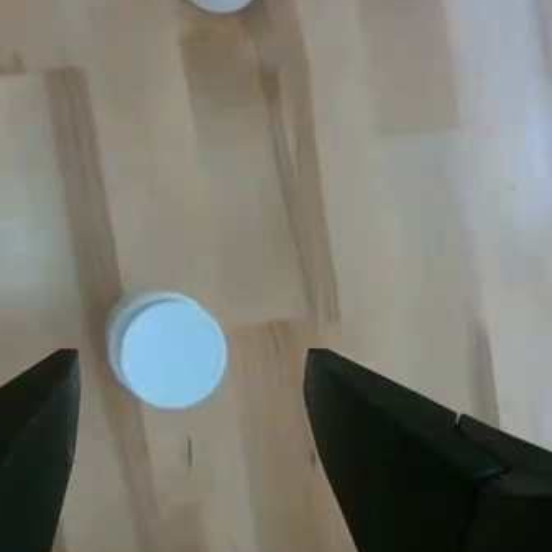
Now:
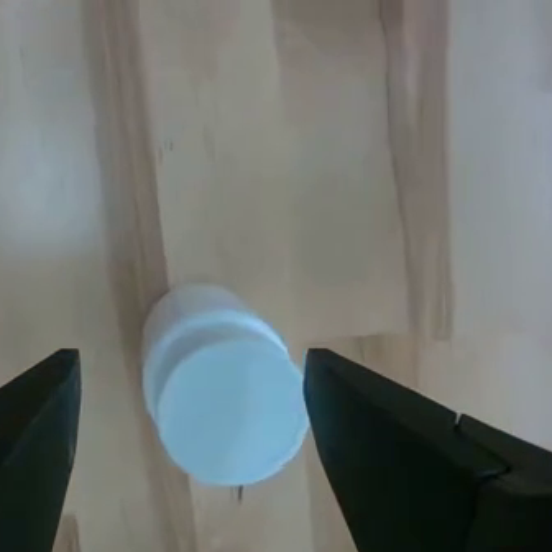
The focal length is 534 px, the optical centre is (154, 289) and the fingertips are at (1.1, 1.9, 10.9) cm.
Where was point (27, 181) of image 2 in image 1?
[10, 218]
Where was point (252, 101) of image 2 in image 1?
[178, 156]
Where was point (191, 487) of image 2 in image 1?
[150, 455]
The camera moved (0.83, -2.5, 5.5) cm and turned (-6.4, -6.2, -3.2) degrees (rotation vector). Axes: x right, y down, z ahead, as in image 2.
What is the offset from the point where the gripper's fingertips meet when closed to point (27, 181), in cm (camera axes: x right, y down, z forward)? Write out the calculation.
Same point in image 1: (10, 218)
Lens distortion: small
With the camera's turn undone = (10, 218) rotated by (6.4, 6.2, 3.2) degrees = (74, 152)
Disparity in x = 74 - 27 = 47 px
Pixels from centre = 74 - 154 = -80 px
Depth = (focal length * move right - pixels from centre * move ahead) / disparity = (534 * 0.83 - (-80) * 5.5) / 47 = (443.22 - (-440)) / 47 = 883.22 / 47 = 18.8 cm
Right of the camera = (x - centre x) * depth / focal length = (27 - 154) * 18.8 / 534 = -4.5 cm
Down from the camera = (y - centre y) * depth / focal length = (181 - 289) * 18.8 / 534 = -3.8 cm
From the fingertips = (right, down, depth) - fingertips = (-4.5, -3.8, 18.8) - (1.1, 1.9, 10.9) = (-5.6, -5.7, 7.9) cm
Between the fingers? no
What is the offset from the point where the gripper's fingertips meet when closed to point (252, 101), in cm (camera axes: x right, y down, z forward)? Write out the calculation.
Same point in image 1: (178, 156)
Lens distortion: small, but the point shifts too little to triangulate reliably
Depth ~ 18.2 cm
Right of the camera = (x - centre x) * depth / focal length = (252 - 154) * 18.2 / 534 = 3.3 cm
Down from the camera = (y - centre y) * depth / focal length = (101 - 289) * 18.2 / 534 = -6.4 cm
From the fingertips = (right, down, depth) - fingertips = (3.3, -6.4, 18.2) - (1.1, 1.9, 10.9) = (2.2, -8.3, 7.3) cm
Between the fingers? no
